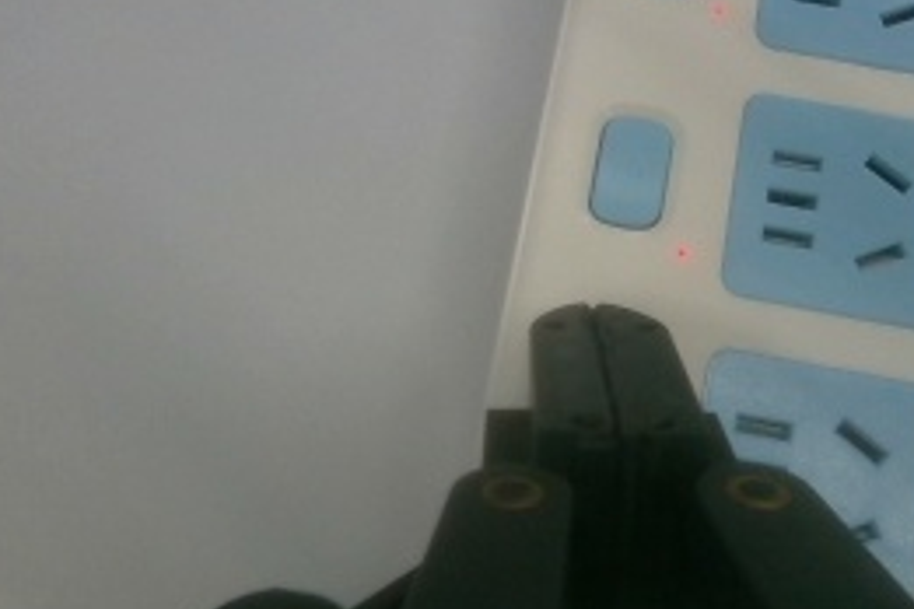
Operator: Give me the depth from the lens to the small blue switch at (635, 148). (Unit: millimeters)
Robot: 123 mm.
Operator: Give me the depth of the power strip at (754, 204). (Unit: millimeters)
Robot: 120 mm.
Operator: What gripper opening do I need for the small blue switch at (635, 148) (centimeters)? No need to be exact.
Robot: 1 cm.
